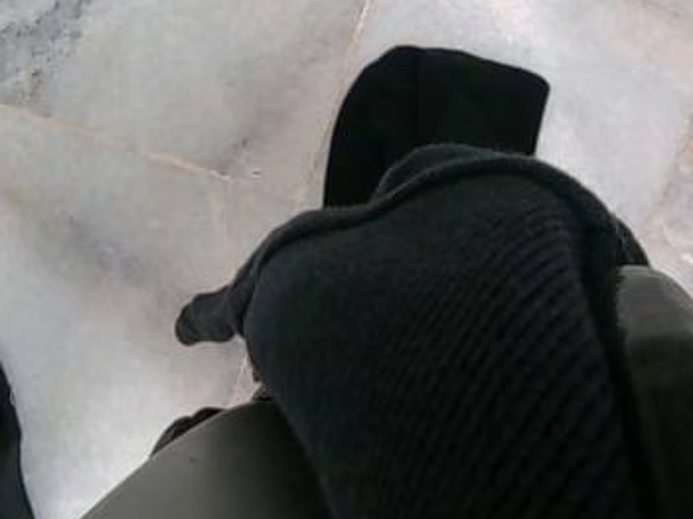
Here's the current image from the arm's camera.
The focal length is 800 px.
**How far away does pixel (581,147) sit from the point where this was shot? Use centimetres. Leave out the unit.**
62.6

**Is the camera more than 200 cm away from pixel (198,40)? Answer yes or no.**
no

**distance from camera to pixel (620,113)? Use centimetres. Leave out the unit.**
62.4

**What's the distance between pixel (52,320) and pixel (581,147)? Use centimetres. Leave out the unit.**
43.3

**need distance pixel (620,113) to pixel (615,81)
Use centimetres. Leave out the unit.**
2.5

